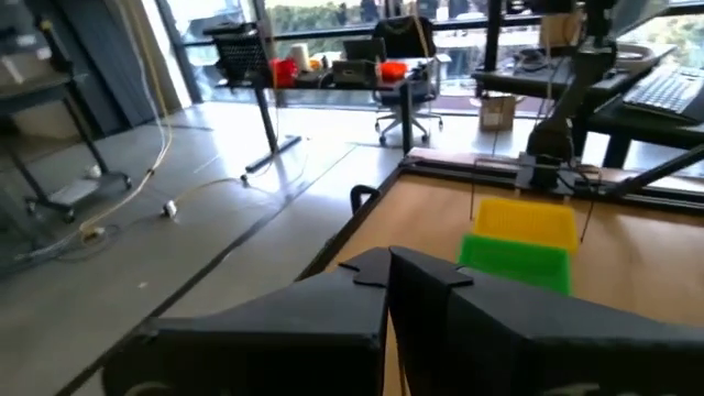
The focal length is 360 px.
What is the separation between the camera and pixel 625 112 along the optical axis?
39.66 inches

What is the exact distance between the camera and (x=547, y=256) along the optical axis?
0.562 meters

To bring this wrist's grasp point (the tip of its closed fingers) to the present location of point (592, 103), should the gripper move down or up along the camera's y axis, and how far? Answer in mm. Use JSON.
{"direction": "up", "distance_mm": 302}

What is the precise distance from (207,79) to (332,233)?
4.168m

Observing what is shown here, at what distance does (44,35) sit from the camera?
2618mm

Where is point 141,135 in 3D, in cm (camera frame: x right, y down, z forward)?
(-286.4, -87.4, 473.8)

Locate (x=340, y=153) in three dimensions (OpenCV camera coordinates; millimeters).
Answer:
(-143, -468, 3511)

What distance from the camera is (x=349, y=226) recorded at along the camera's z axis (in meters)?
0.852

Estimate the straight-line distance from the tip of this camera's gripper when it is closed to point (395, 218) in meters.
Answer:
0.777

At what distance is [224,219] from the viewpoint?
2706 millimetres

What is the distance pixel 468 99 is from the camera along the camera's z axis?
3.516 m

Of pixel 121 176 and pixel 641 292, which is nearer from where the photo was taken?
pixel 641 292

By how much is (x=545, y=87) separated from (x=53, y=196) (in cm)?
377.3

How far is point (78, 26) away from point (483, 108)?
16.546 feet

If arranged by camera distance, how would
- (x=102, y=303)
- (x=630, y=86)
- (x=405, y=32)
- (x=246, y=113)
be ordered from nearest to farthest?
(x=630, y=86) < (x=102, y=303) < (x=405, y=32) < (x=246, y=113)

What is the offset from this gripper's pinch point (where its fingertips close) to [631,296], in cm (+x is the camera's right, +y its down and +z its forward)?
(45.3, 14.1, 48.0)

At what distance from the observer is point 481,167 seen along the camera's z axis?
1.001 metres

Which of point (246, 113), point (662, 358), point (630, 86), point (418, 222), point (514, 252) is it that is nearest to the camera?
point (662, 358)

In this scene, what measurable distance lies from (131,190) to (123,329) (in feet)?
6.161

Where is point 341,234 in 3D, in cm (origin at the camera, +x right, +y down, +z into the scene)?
(-3.1, 7.8, 82.7)

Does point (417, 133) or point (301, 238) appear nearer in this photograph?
point (301, 238)

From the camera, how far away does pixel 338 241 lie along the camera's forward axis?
0.814m

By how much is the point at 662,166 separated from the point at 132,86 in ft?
19.655

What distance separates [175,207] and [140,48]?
10.984 ft

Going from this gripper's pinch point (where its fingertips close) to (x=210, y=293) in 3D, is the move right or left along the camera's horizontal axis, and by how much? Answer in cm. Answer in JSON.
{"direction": "left", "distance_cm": 83.2}

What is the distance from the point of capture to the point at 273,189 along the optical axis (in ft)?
9.904

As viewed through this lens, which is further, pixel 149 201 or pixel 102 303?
pixel 149 201
